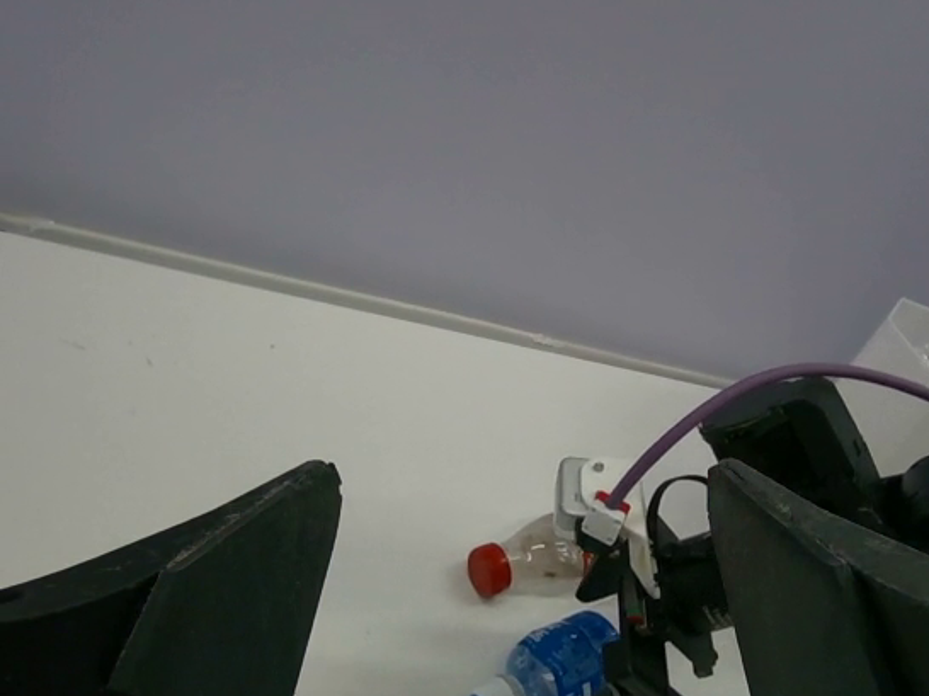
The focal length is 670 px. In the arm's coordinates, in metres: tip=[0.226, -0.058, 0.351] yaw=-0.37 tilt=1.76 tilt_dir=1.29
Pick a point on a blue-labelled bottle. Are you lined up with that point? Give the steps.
Blue-labelled bottle: at (553, 673)
Where the gripper would land if it went straight down: below the image
Gap right in the image ≈ 0.137 m
Gap up in the image ≈ 0.123 m
Image right, in the arm's axes = (cos(yaw), sin(yaw)) = (cos(-0.37), sin(-0.37)) = (0.932, -0.362)
Image up, in the arm's axes = (-sin(yaw), cos(yaw)) = (0.362, 0.932)
Move = gap right × image right + gap up × image up = 0.137 × (0.932, -0.362) + 0.123 × (0.362, 0.932) = (0.172, 0.065) m
Target = tip + move = (0.226, -0.058) + (0.172, 0.065) = (0.398, 0.007) m
Distance to move = √(0.172² + 0.065²) = 0.184 m
Lined up (within 0.02 m)? 0.184 ≥ 0.02, so no
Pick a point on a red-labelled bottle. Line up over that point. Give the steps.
Red-labelled bottle: at (535, 562)
Where the gripper would land if it went straight down: below the image
Gap right in the image ≈ 0.131 m
Gap up in the image ≈ 0.227 m
Image right, in the arm's axes = (cos(yaw), sin(yaw)) = (cos(-0.37), sin(-0.37)) = (0.932, -0.362)
Image up, in the arm's axes = (-sin(yaw), cos(yaw)) = (0.362, 0.932)
Move = gap right × image right + gap up × image up = 0.131 × (0.932, -0.362) + 0.227 × (0.362, 0.932) = (0.204, 0.164) m
Target = tip + move = (0.226, -0.058) + (0.204, 0.164) = (0.430, 0.106) m
Distance to move = √(0.204² + 0.164²) = 0.262 m
Lined up before the move (within 0.02 m)? 0.262 ≥ 0.02, so no
